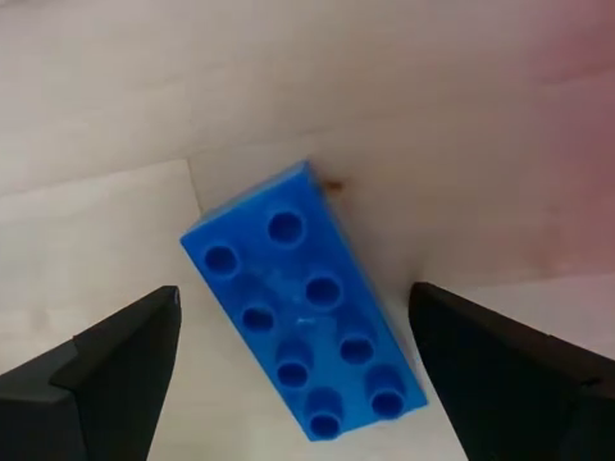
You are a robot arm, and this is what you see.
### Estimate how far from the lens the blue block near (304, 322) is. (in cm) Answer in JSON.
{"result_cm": 9.7}

